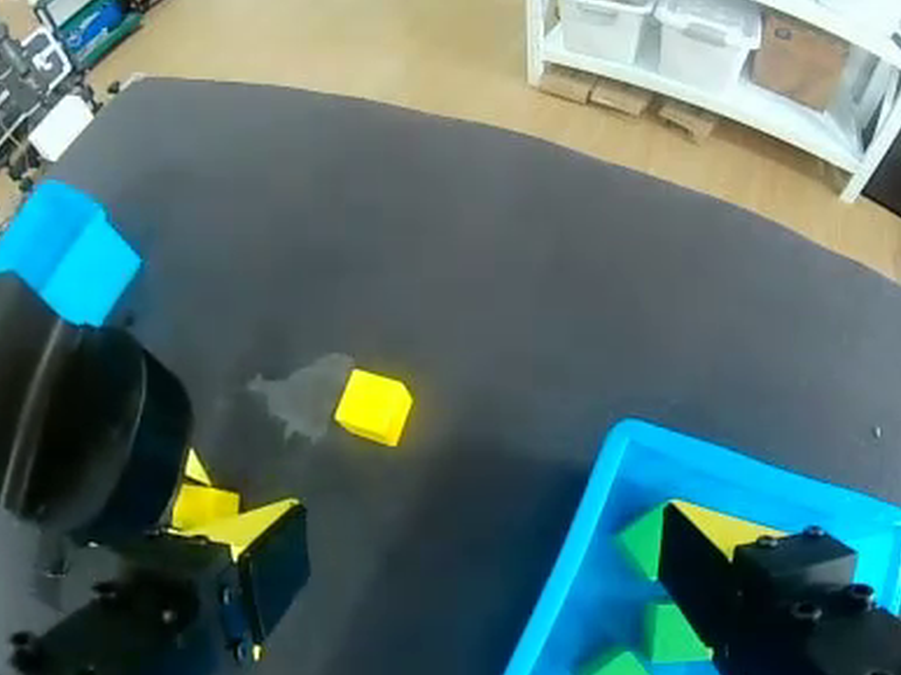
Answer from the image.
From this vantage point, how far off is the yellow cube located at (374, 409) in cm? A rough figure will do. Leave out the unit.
25

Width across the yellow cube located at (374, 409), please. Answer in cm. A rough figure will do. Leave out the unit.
4

